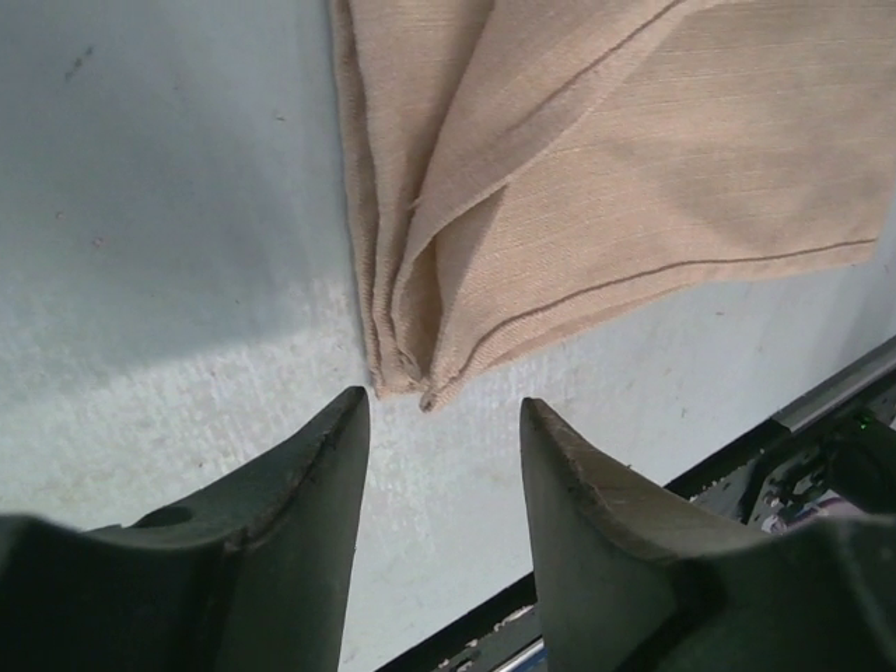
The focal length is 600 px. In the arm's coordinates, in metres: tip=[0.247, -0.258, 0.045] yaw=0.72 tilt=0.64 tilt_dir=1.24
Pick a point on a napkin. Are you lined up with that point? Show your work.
Napkin: at (637, 168)
Where the gripper would land if it went straight down: (379, 346)
Gap right in the image ≈ 0.098 m
Gap up in the image ≈ 0.034 m
Image right, in the arm's axes = (cos(yaw), sin(yaw)) = (cos(0.72), sin(0.72)) = (0.752, 0.659)
Image up, in the arm's axes = (-sin(yaw), cos(yaw)) = (-0.659, 0.752)
Move = gap right × image right + gap up × image up = 0.098 × (0.752, 0.659) + 0.034 × (-0.659, 0.752) = (0.051, 0.090) m
New position = tip + move = (0.247, -0.258) + (0.051, 0.090) = (0.298, -0.168) m
Distance to move = √(0.051² + 0.090²) = 0.103 m
Lined up (within 0.02 m)? 0.103 ≥ 0.02, so no
